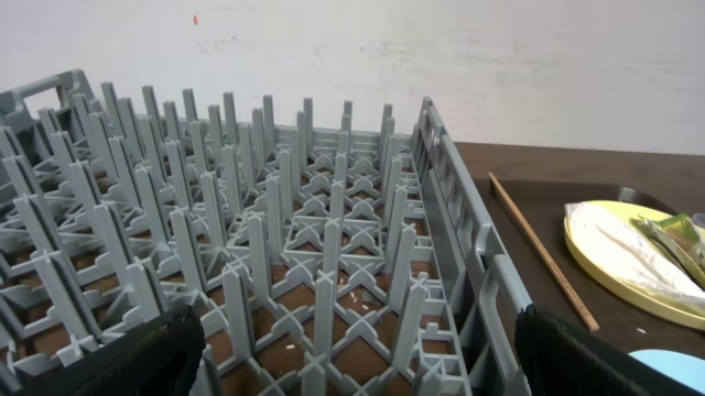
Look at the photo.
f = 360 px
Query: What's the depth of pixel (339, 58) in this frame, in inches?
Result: 21.5 inches.
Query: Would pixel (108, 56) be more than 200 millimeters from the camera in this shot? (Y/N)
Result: Y.
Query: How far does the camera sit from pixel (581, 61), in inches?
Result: 22.1 inches.
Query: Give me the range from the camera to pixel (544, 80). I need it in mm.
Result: 576 millimeters.
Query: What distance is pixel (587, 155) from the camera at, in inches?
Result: 24.3 inches.
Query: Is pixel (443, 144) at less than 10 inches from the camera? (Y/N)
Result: N.
